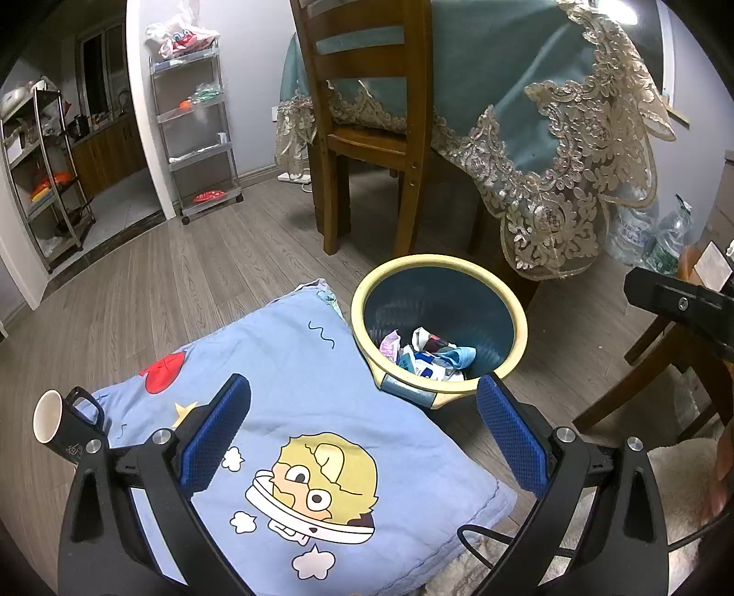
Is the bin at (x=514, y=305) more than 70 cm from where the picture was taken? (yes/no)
No

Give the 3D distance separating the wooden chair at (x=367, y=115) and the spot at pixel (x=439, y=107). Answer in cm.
21.8 cm

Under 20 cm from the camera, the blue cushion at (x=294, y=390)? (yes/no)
No

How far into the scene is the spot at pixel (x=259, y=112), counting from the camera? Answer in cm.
123.2 cm

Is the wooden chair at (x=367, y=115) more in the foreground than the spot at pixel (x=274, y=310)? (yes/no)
No

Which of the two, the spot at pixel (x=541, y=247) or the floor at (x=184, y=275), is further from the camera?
The floor at (x=184, y=275)

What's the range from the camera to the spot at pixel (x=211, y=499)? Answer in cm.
23.1 cm

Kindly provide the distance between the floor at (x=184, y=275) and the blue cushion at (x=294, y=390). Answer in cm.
82.1 cm

